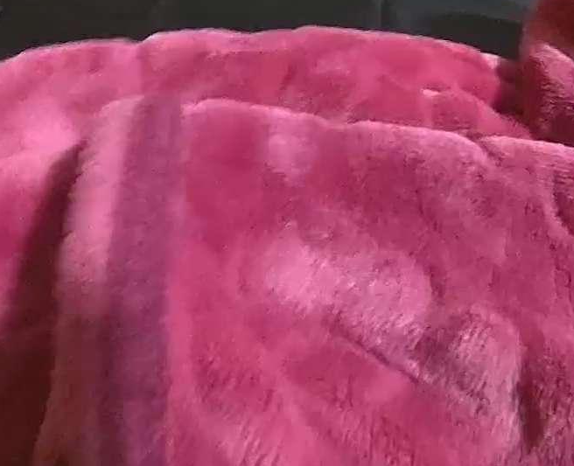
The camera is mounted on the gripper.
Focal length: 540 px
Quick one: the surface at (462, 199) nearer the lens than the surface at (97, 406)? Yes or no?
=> no
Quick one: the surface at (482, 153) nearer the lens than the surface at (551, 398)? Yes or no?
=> no
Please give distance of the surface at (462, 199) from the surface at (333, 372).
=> The actual distance between the surface at (462, 199) and the surface at (333, 372) is close to 5.0 cm.
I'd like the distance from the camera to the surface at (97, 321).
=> Relative to the camera, the surface at (97, 321) sits at a depth of 9.1 cm.
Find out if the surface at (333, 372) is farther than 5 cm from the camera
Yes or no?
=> yes
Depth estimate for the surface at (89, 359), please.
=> From the viewpoint of this photo, the surface at (89, 359) is 8.7 cm away.
